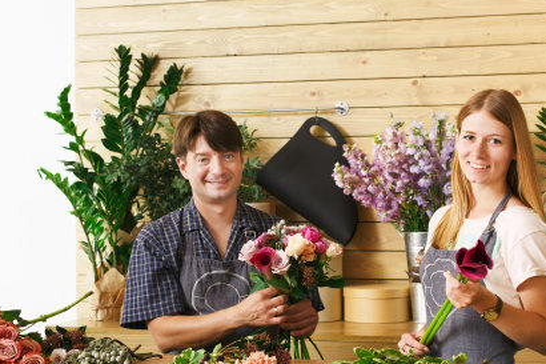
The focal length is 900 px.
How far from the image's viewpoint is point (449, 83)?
4.08 meters

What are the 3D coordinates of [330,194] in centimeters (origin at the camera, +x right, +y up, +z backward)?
(27, -6, -415)

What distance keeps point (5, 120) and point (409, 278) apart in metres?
2.35

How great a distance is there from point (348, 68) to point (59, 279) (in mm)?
1873

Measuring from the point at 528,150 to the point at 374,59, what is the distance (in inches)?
75.6

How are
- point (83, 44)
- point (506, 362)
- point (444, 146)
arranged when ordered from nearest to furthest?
point (506, 362) < point (444, 146) < point (83, 44)

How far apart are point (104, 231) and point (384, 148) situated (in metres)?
1.47

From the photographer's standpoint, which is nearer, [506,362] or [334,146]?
[506,362]

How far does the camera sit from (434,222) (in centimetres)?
258

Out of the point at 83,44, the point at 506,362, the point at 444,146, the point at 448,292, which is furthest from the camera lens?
the point at 83,44

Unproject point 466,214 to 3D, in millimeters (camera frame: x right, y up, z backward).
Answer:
(532, -88, -2459)

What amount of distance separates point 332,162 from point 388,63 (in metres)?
0.52

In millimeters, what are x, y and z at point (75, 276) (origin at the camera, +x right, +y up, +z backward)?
(-1025, -491, -4677)

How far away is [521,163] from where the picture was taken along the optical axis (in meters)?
2.34

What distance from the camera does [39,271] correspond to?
4776 mm

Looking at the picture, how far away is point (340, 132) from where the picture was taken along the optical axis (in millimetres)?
4219

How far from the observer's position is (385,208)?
12.7ft

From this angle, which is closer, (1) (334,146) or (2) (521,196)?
(2) (521,196)

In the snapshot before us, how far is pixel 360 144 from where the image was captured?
4.20 metres

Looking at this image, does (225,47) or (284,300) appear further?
(225,47)

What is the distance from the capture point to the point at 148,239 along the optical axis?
8.81 ft

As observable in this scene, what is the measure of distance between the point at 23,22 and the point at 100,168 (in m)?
1.06

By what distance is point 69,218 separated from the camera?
15.5 ft
